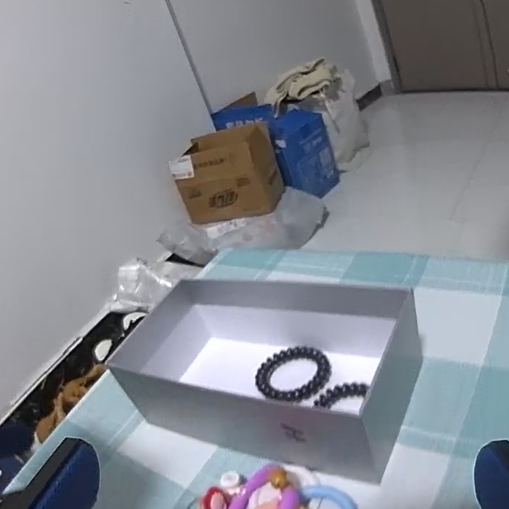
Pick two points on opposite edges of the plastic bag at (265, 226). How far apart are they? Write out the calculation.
Real size ~ 46.6 cm
Opposite edges: (176, 253), (326, 208)
Size in the image = sqrt((326 - 176)**2 + (253 - 208)**2) = 157 px
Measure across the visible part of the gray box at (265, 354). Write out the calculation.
Real size ~ 11.6 cm
Opposite edges: (244, 452), (282, 282)
Size in the image = sqrt((282 - 244)**2 + (452 - 282)**2) = 174 px
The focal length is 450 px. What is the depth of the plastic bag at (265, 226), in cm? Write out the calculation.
Depth = focal length * real size / size in the image = 450 * 46.6 / 157 = 133.6 cm
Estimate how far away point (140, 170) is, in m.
1.223
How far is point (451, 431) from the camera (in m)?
0.245
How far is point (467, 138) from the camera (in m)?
1.648
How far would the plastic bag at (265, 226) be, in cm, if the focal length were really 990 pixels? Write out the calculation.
Depth = focal length * real size / size in the image = 990 * 46.6 / 157 = 293.8 cm
